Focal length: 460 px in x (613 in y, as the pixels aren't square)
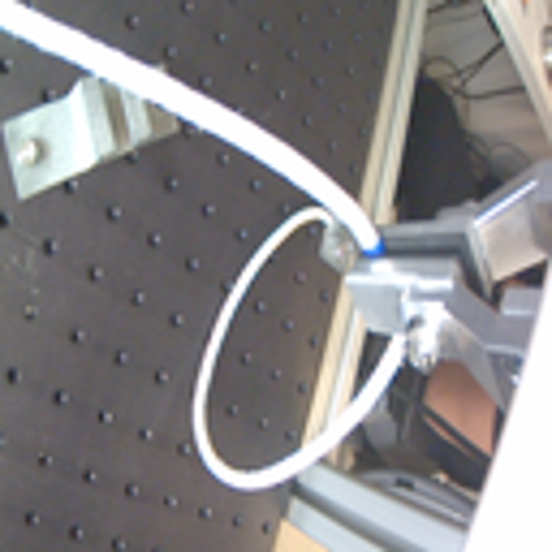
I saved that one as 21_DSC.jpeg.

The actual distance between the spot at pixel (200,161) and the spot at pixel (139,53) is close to 6 cm.
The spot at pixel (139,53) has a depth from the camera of 23 cm.
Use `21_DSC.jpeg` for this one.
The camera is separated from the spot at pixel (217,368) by 27 cm.
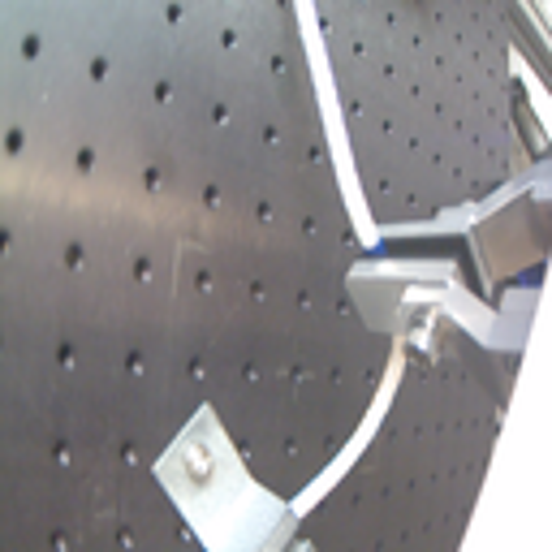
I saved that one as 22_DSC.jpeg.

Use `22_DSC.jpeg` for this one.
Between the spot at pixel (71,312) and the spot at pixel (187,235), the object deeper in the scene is the spot at pixel (187,235).
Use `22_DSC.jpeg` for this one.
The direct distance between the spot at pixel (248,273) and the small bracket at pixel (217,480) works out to 6 cm.
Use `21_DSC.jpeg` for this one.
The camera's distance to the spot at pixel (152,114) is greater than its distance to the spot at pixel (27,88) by 4 cm.
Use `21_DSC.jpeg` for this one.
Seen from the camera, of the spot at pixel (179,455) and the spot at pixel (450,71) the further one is the spot at pixel (450,71).
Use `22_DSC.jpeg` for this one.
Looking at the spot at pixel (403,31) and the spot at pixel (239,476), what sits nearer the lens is the spot at pixel (239,476).
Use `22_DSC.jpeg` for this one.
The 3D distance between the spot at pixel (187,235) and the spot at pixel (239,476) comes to 8 cm.
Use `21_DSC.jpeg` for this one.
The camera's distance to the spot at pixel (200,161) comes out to 25 cm.
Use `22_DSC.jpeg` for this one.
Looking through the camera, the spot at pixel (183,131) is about 17 cm away.
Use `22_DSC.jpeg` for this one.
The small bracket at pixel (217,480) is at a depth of 17 cm.
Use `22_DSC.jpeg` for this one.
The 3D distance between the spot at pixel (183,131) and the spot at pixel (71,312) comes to 6 cm.
